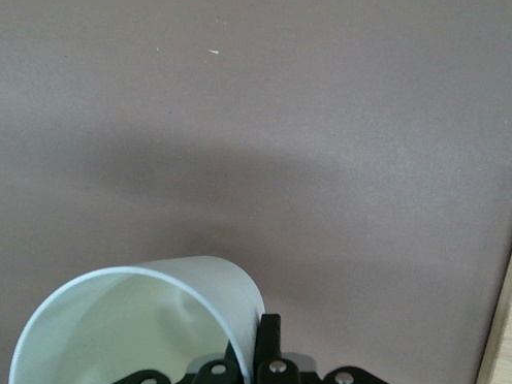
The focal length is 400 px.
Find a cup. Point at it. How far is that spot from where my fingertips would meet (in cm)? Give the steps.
Where the fingertips would meet: pixel (256, 334), depth ≈ 16.4 cm
Cup: pixel (114, 322), depth ≈ 18.8 cm
Ahead = object depth - fingertip depth = 18.8 - 16.4 = 2.4 cm
Right of the fingertips ≈ -6.9 cm
Down from the fingertips ≈ 0.3 cm
Total distance = √(ahead² + right² + down²) = √(2.4² + (-6.9)² + 0.3²) = 7.3 cm
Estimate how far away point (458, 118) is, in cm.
26.7
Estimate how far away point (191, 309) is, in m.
0.228
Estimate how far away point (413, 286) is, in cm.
27.4
